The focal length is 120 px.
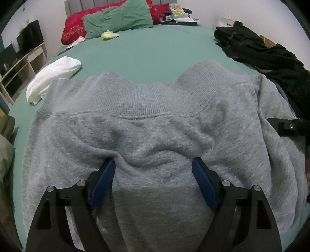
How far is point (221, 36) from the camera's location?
0.365 meters

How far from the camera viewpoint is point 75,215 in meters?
0.038

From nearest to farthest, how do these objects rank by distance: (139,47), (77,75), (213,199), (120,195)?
(213,199) < (120,195) < (77,75) < (139,47)

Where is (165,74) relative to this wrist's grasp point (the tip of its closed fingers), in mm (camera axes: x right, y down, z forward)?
(24, -146, 99)

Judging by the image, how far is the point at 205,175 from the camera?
0.260ft

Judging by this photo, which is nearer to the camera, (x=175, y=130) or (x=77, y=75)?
(x=175, y=130)

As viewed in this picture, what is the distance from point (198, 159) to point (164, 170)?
0.031 m

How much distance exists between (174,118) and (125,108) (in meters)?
0.049

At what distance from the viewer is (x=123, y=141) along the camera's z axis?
10.6 centimetres

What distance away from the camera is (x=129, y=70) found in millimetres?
248

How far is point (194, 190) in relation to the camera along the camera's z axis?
89 mm

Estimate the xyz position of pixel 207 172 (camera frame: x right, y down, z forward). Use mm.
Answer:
(41, 34, 81)

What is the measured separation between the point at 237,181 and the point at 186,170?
5.1cm

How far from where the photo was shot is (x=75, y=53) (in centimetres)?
49.9

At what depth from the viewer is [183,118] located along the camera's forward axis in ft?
0.377

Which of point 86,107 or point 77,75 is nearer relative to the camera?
point 86,107

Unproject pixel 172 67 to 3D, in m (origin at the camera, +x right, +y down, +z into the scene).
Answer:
(0.043, -0.139, 0.246)

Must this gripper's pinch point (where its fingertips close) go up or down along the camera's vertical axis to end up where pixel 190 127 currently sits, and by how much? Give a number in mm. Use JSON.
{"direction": "up", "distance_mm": 36}

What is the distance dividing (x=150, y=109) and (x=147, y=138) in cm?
3.0

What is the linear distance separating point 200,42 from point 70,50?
0.908 meters

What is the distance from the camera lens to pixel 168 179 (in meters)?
0.097

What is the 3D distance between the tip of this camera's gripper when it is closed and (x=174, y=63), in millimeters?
238

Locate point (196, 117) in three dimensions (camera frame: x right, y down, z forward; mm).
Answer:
(43, -11, 116)

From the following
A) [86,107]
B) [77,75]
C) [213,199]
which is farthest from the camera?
[77,75]

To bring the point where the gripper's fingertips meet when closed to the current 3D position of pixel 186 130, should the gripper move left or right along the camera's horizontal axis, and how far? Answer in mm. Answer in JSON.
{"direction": "right", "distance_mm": 32}

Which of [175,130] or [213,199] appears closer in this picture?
[213,199]

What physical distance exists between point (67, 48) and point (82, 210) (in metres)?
1.220
